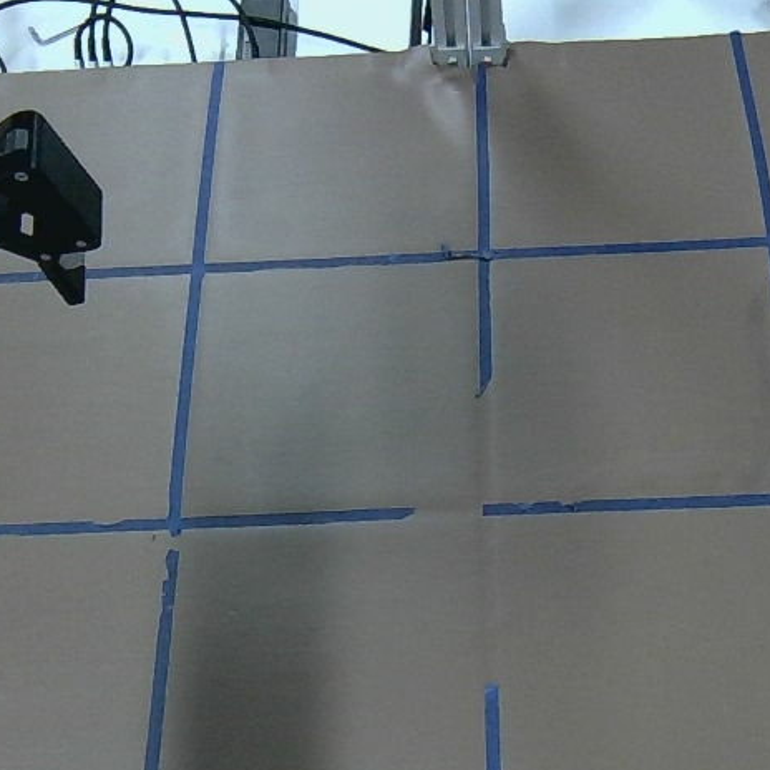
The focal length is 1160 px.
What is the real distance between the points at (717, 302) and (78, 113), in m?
0.614
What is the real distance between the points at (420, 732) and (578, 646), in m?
0.128
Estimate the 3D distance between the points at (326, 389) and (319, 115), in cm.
28.7
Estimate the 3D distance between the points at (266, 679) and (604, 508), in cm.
28.1
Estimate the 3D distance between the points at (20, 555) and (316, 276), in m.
0.332
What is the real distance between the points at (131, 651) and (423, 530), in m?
0.233
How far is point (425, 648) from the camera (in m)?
0.841
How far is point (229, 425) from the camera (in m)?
0.928
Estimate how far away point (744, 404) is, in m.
0.909
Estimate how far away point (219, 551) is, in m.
0.882
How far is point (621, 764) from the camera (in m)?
0.798
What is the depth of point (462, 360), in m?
0.942
